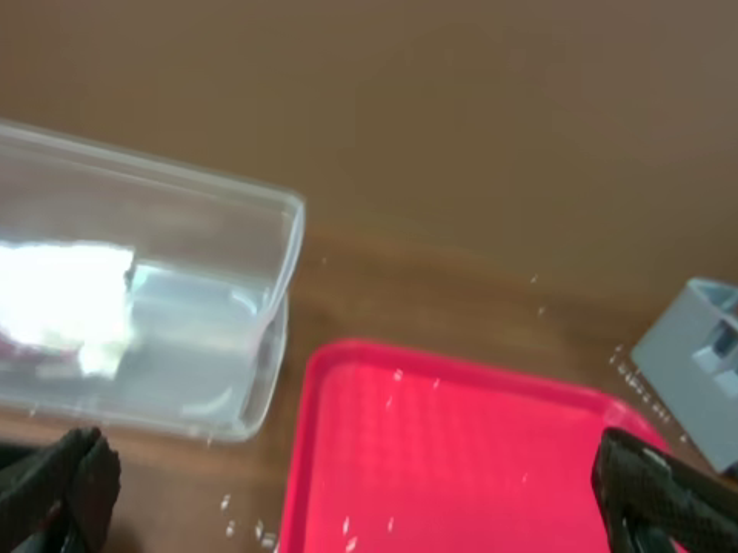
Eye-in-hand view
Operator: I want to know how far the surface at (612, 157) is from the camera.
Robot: approx. 0.60 m
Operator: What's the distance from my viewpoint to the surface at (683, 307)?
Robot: approx. 0.49 m
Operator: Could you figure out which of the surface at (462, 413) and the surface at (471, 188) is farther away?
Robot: the surface at (471, 188)
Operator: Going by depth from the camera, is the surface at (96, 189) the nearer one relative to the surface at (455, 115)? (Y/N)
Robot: Y
